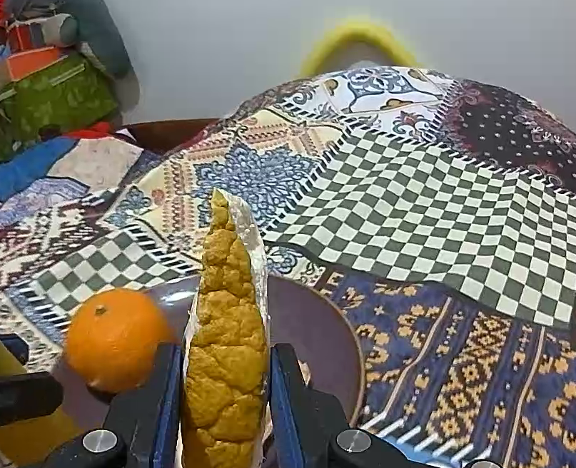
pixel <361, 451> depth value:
7.4cm
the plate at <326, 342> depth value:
25.1cm
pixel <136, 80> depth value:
159.8cm
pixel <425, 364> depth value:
23.9cm
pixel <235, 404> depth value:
10.5cm
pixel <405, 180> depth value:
41.0cm
